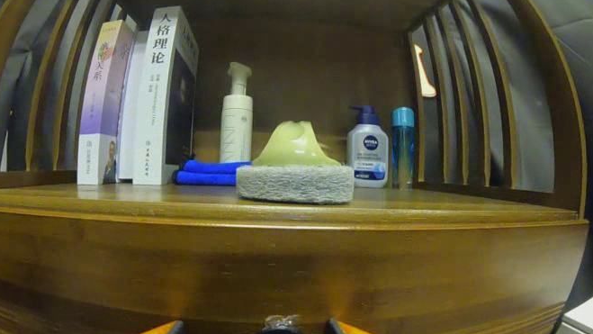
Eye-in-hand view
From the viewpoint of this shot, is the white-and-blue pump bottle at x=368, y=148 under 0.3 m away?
No.
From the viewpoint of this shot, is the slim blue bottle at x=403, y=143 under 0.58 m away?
Yes.
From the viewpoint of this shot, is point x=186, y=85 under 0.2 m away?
No.
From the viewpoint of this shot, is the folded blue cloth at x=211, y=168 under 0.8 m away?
Yes.
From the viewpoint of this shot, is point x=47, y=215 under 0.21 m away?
Yes.
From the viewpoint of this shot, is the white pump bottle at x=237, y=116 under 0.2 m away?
No.
